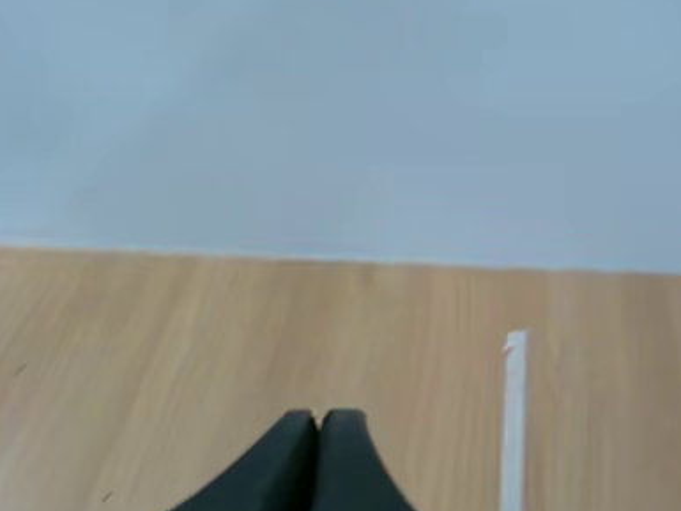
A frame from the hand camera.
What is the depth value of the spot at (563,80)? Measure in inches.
about 14.6 in
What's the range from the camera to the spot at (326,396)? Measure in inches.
about 17.1 in
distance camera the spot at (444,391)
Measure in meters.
about 0.424 m
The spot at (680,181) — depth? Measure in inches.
about 16.0 in
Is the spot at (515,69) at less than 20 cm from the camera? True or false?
false
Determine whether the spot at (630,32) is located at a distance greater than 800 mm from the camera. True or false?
false
